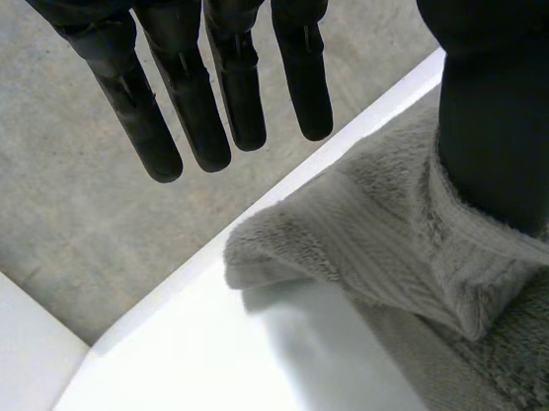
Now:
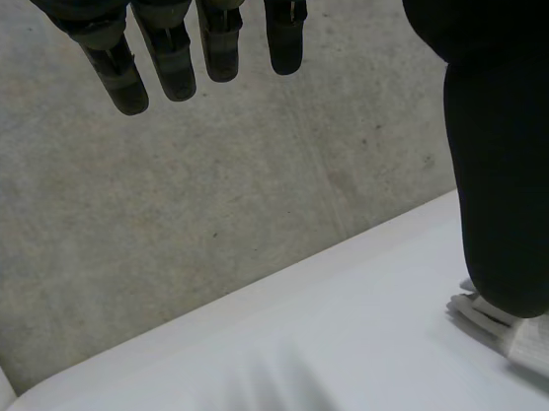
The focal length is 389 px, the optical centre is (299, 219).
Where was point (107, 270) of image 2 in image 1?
[126, 213]
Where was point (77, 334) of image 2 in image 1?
[122, 281]
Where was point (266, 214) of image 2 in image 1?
[266, 109]
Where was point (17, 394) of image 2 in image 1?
[89, 345]
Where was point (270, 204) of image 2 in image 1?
[267, 97]
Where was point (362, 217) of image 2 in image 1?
[372, 82]
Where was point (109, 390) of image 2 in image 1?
[159, 318]
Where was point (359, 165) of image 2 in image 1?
[354, 23]
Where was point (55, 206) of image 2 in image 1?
[51, 163]
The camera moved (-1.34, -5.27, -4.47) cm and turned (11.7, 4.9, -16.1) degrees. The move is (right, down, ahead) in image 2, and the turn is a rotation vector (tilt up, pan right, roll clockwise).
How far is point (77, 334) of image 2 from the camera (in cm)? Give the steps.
Match in image 1: (122, 281)
Lens distortion: small
With the camera's turn undone = (122, 281) rotated by (-11.7, -4.9, 16.1) degrees = (49, 308)
Shift in x = 49 - 77 = -28 px
Pixels from centre = 49 - 299 = -250 px
Depth = (focal length * move right - pixels from centre * move ahead) / shift = (389 * (-1.34) - (-250) * (-4.47)) / (-28) = (-521.26 - 1117.5) / (-28) = -1638.76 / (-28) = 58.5 cm
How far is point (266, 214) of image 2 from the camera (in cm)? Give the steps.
Match in image 1: (266, 109)
Lens distortion: small
With the camera's turn undone = (266, 109) rotated by (-11.7, -4.9, 16.1) degrees = (254, 181)
Shift in y = 181 - 214 = -33 px
Pixels from centre = 181 - 219 = -38 px
Depth = (focal length * move down - pixels from centre * move ahead) / shift = (389 * (-5.27) - (-38) * (-4.47)) / (-33) = (-2050.03 - 169.86) / (-33) = -2219.89 / (-33) = 67.3 cm
